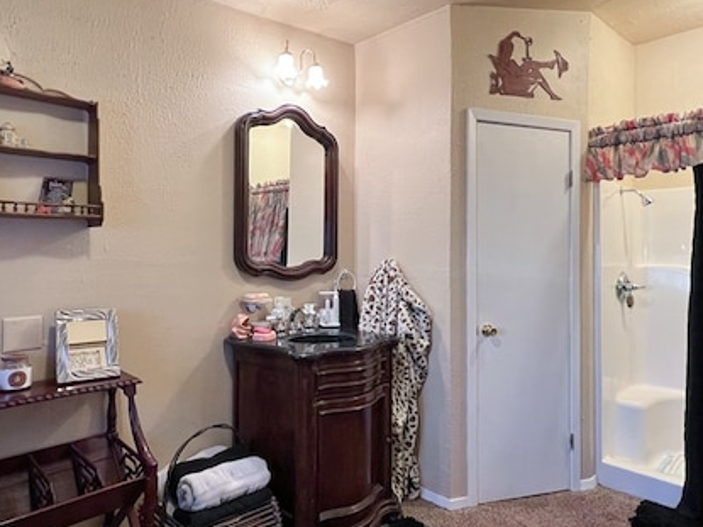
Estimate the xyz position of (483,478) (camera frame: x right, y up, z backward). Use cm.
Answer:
(66, -110, -268)

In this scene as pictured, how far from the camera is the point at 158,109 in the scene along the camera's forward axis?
7.13ft

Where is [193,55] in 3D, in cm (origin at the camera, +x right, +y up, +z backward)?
(-74, 97, -228)

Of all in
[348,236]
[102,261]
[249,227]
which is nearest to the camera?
[102,261]

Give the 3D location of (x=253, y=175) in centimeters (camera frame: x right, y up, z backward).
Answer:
(-49, 44, -247)

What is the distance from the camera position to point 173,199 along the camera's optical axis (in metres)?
2.23

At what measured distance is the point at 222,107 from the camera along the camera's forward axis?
2381 millimetres

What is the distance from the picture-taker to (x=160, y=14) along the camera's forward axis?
7.13 feet

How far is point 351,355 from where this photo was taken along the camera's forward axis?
2193 millimetres

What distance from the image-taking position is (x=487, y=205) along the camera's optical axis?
104 inches

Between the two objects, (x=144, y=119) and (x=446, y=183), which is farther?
(x=446, y=183)

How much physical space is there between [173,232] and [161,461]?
1019 millimetres

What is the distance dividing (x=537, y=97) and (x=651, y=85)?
3.35 feet

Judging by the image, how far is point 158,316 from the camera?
219cm

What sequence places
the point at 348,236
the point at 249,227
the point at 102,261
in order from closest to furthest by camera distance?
the point at 102,261, the point at 249,227, the point at 348,236

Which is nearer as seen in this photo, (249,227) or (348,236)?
(249,227)

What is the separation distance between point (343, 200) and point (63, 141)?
149cm

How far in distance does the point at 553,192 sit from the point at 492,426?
1.27m

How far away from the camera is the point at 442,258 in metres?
2.60

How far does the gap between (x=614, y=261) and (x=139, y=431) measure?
2.69 meters

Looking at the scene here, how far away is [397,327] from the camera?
8.59 feet

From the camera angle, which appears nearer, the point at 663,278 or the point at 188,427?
the point at 188,427

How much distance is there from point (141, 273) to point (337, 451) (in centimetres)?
115
